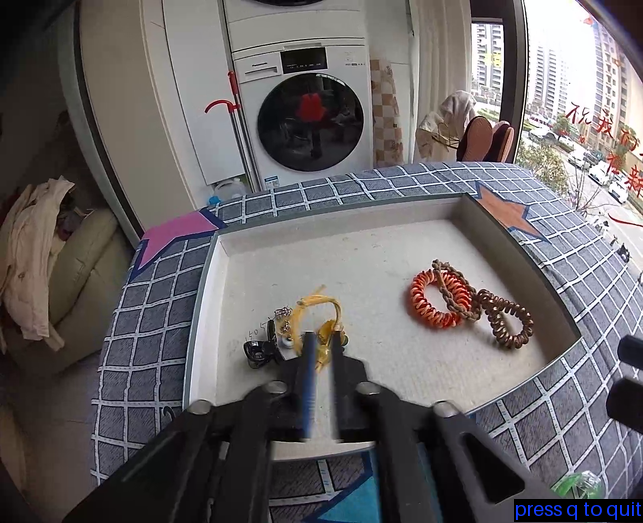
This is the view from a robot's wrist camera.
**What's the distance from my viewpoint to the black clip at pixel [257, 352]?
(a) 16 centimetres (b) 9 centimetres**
a

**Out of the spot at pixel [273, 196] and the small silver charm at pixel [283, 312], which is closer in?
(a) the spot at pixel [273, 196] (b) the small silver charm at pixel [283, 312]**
b

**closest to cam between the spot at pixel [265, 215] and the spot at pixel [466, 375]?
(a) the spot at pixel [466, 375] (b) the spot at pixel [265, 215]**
a

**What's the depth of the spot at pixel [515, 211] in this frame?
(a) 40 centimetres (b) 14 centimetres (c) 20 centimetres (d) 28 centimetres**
d

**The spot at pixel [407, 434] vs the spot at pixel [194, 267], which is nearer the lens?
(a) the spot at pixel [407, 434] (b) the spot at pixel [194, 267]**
a

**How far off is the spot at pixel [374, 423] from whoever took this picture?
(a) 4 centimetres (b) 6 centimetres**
b

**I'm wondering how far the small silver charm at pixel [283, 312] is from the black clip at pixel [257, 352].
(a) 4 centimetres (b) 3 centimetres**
a

